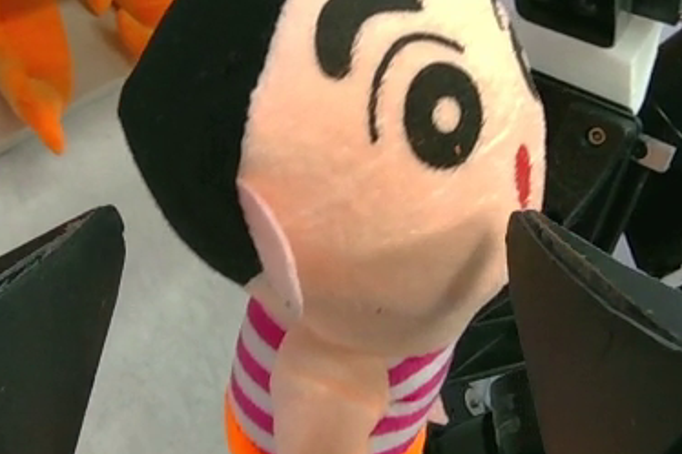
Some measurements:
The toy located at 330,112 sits 3 centimeters from the gripper's fingertips.
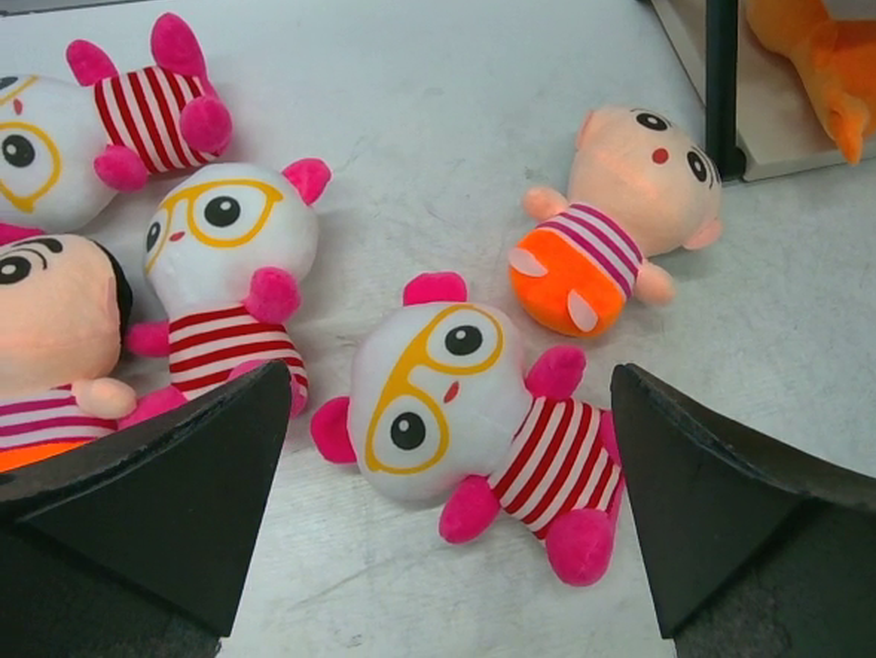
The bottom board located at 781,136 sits 45 centimeters from the gripper's fingertips.
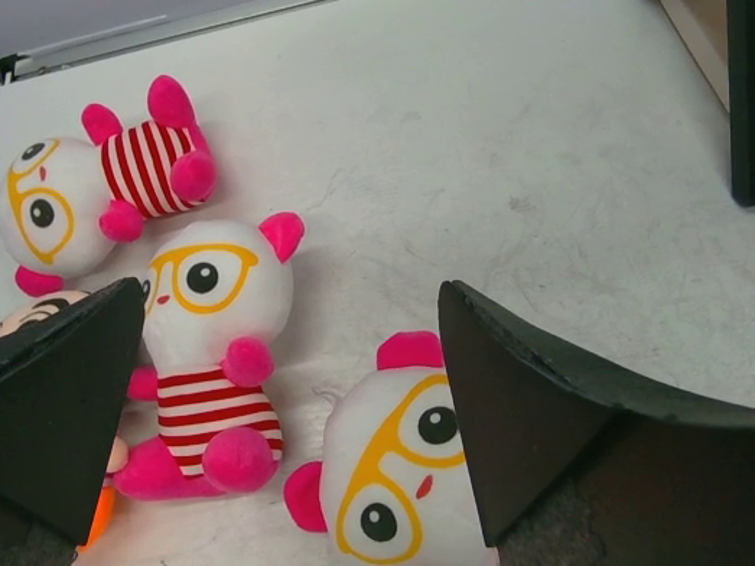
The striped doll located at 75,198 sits 33 centimeters from the gripper's fingertips.
